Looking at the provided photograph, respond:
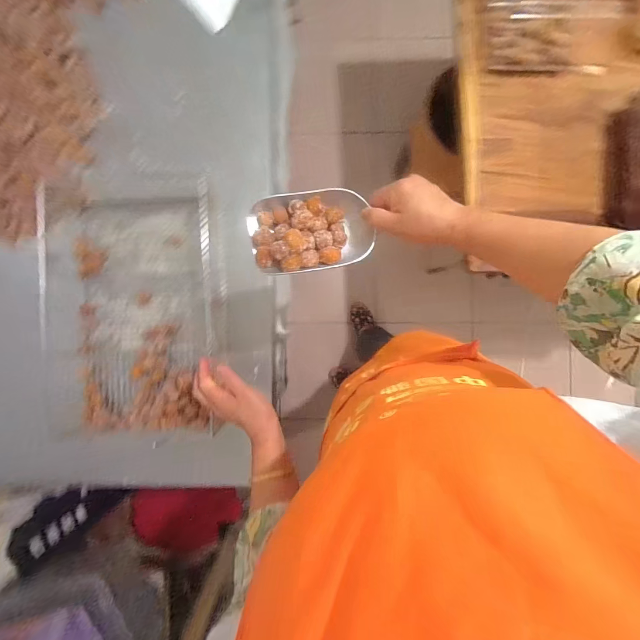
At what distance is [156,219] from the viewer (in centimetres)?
64.9

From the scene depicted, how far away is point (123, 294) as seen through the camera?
66.6 cm

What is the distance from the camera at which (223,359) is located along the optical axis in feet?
2.044

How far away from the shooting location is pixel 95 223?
65.6 centimetres

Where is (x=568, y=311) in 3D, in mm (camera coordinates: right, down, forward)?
(236, -8, 302)

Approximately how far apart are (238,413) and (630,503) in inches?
16.17

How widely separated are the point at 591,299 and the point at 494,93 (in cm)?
62.3

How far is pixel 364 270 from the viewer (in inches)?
52.84

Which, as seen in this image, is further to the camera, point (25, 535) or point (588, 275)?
point (25, 535)

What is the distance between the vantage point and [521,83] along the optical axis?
0.668 meters

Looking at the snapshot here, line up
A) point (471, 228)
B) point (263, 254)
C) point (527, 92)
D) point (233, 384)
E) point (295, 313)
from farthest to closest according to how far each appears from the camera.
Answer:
1. point (295, 313)
2. point (527, 92)
3. point (233, 384)
4. point (263, 254)
5. point (471, 228)

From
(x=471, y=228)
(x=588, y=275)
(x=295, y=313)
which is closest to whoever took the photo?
(x=588, y=275)

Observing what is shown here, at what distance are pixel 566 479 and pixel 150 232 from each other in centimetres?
73.0

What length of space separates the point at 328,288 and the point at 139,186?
3.821ft

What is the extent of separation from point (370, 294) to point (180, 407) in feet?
3.121

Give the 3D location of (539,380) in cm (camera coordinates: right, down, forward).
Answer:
(83.7, 23.1, 121.7)

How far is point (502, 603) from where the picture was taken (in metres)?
0.119

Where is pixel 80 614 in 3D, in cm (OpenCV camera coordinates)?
(-48.7, 59.8, 64.7)

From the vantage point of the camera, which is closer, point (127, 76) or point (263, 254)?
point (263, 254)

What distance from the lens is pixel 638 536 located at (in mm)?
124

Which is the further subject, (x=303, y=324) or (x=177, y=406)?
(x=303, y=324)

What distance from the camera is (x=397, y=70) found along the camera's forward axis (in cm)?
118.3

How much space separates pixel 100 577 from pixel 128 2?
3.985 ft
